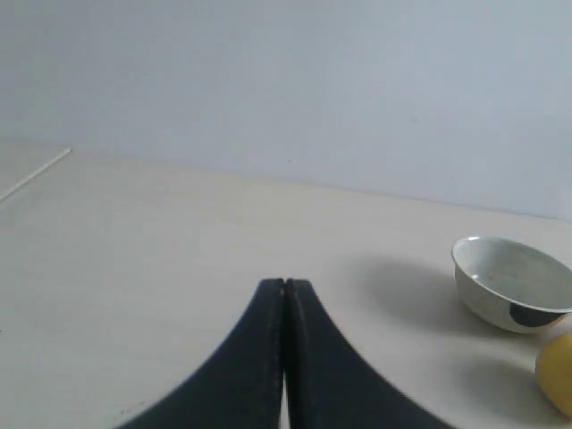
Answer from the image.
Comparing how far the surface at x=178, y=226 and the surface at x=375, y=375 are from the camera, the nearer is the surface at x=375, y=375.
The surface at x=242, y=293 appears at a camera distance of 438 mm.
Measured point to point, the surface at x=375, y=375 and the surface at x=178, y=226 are 485 mm apart.
